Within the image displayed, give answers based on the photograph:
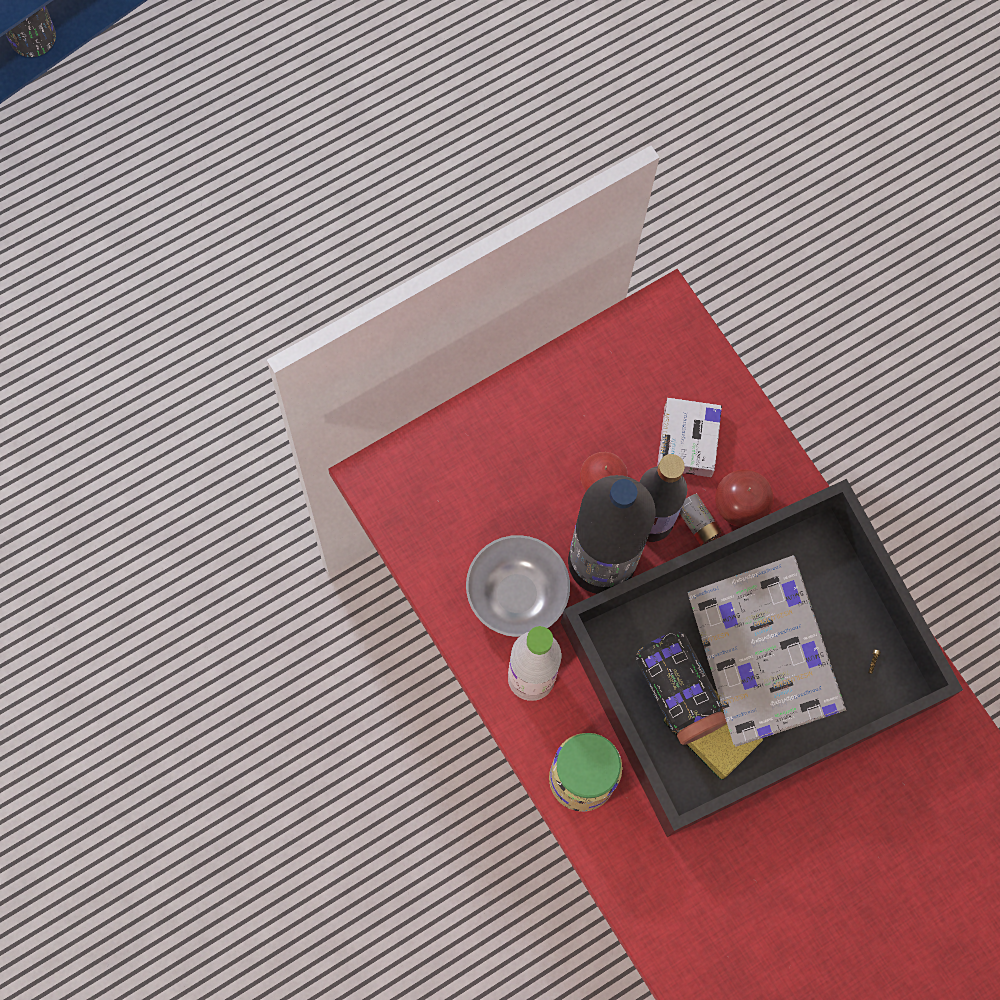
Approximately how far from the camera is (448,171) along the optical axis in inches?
134.55

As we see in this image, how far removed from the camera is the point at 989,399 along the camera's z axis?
3.31 m

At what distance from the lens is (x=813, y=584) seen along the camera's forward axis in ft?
7.59

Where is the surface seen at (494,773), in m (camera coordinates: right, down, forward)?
(-0.009, 0.472, 3.095)

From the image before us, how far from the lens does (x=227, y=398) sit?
3276 mm

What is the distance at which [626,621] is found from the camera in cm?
229.3

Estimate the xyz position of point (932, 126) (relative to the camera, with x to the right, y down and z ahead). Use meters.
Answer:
(0.836, -0.722, 3.471)

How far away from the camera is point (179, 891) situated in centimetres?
302.5

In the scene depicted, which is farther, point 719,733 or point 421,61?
point 421,61

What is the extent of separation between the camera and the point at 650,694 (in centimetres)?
226.7

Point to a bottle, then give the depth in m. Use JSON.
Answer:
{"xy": [665, 494], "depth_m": 2.165}

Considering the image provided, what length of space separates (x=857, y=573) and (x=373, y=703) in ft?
3.56

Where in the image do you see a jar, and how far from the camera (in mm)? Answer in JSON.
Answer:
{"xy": [681, 687], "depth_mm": 2164}

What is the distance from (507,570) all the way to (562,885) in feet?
3.06

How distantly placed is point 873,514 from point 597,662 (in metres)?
1.19

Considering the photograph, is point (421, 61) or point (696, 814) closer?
point (696, 814)

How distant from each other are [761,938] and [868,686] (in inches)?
13.57

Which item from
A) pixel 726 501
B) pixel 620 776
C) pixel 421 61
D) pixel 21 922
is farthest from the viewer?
pixel 421 61

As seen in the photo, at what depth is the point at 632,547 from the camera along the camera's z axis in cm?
209.6
